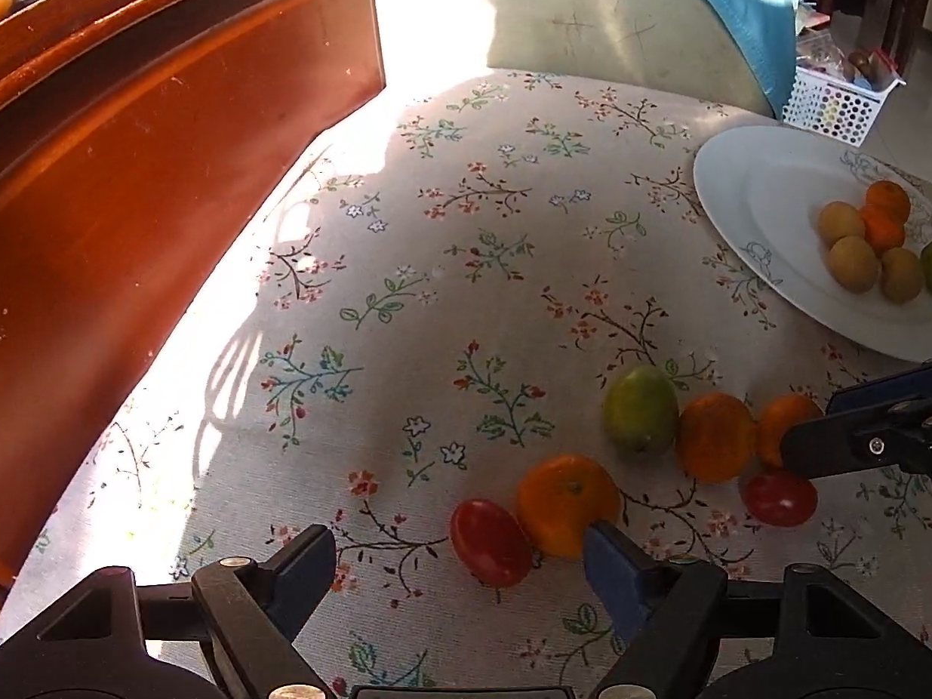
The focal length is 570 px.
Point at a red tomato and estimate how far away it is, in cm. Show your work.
Location: (490, 543)
Opposite edges: (465, 500), (514, 584)
Size in the image = √((514 − 465)² + (584 − 500)²) = 97 px
Actual size ≈ 3.1 cm
Distance = focal length × actual size / size in the image = 570 × 3.1 / 97 = 18.2 cm
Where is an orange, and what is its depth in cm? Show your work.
Location: (565, 495)
Opposite edges: (530, 539), (602, 466)
Size in the image = √((602 − 530)² + (539 − 466)²) = 103 px
Actual size ≈ 3.2 cm
Distance = focal length × actual size / size in the image = 570 × 3.2 / 103 = 17.7 cm
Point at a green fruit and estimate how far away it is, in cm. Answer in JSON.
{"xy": [641, 413], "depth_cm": 18.6}
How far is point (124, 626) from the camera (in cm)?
7.0
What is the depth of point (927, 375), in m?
0.149
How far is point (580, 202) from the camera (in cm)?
28.8
